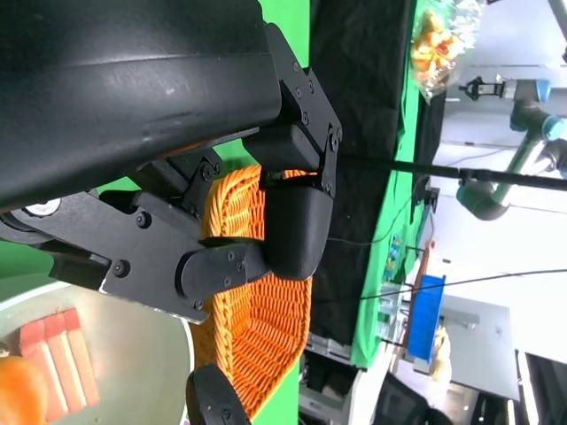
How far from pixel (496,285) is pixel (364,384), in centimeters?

121.7 cm.

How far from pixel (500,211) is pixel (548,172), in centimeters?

33.5 cm.

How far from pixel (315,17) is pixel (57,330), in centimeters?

80.6 cm.

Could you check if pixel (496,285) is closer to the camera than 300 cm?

Yes.

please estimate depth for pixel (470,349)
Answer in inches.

53.7 in.

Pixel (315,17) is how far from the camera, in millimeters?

795 mm.

